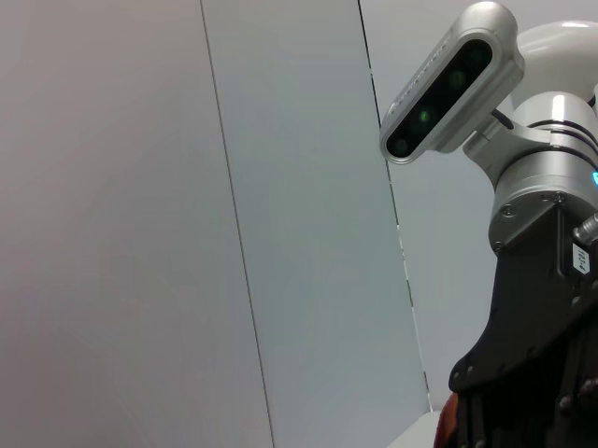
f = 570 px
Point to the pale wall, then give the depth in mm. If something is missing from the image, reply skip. [188, 225], 548 mm
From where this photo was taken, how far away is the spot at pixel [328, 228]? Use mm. The spot at pixel [328, 228] appears at a camera distance of 765 mm.
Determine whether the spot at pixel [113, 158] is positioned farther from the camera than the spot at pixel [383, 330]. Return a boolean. False
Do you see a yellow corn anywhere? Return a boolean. False
